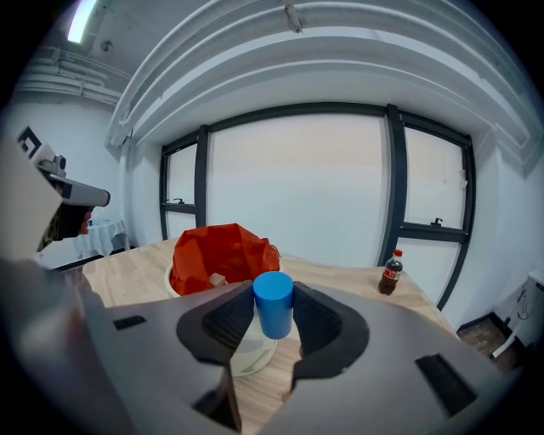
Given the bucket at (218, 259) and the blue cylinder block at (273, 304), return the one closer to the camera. blue cylinder block
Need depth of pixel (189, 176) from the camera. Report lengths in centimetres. 130.9
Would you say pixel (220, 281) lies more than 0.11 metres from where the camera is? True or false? True
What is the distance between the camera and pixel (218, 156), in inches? 45.4
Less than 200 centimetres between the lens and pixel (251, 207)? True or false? True
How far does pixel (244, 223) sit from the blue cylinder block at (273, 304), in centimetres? 108.6
